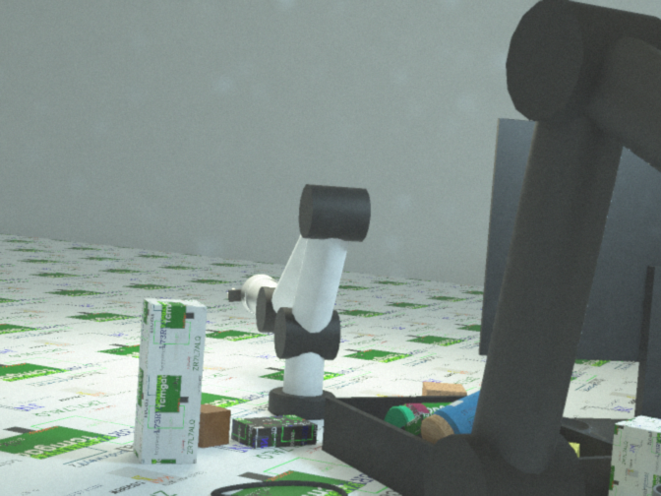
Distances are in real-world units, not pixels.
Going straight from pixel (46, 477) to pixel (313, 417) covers two feet.
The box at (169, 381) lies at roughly five feet from the camera.
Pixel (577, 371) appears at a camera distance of eight feet.
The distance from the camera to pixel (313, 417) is six feet.
